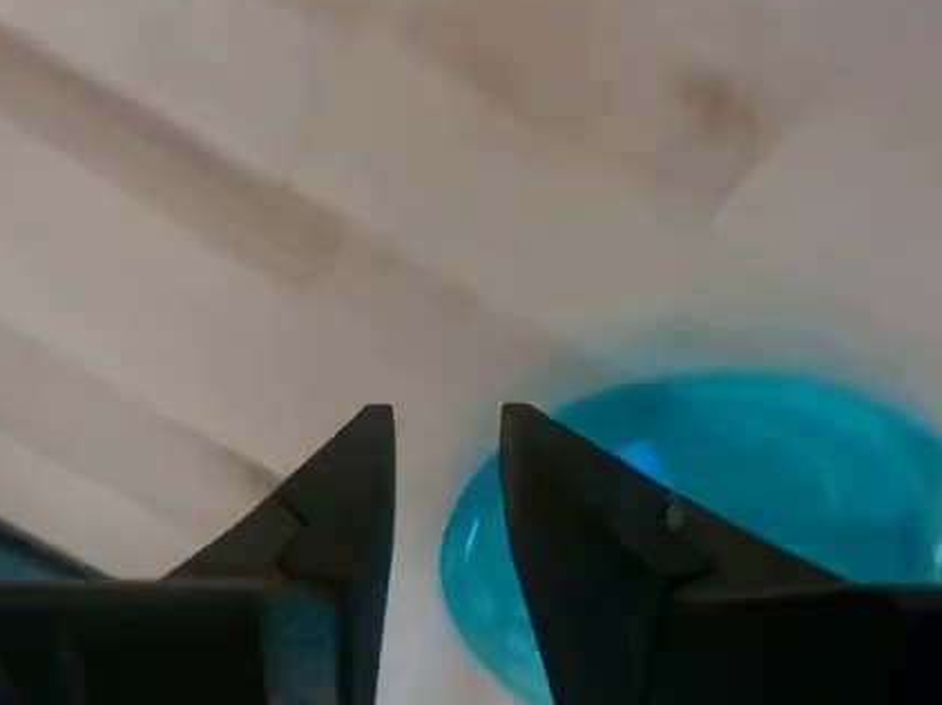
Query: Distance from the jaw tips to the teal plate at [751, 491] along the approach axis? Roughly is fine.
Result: 8 cm.
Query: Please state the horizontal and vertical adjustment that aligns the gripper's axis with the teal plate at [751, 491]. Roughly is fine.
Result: 10 cm right, 7 cm down.
